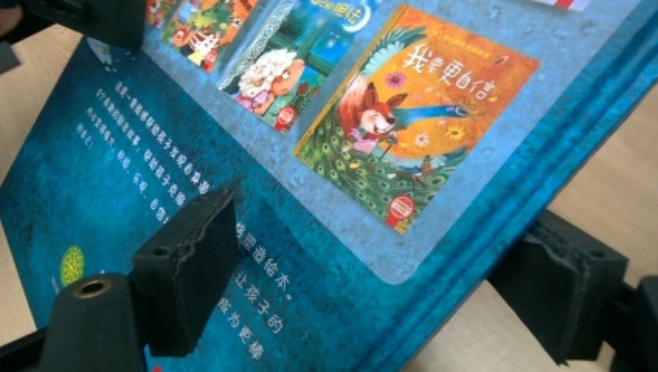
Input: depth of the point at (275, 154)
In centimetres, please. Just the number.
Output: 9.2
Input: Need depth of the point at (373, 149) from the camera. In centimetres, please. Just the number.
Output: 7.9
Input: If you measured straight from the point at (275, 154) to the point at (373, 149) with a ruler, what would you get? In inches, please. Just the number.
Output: 1.1
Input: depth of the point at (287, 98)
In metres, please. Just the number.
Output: 0.093
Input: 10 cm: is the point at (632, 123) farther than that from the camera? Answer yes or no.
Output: Yes.
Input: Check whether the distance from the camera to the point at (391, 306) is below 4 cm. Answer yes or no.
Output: No.
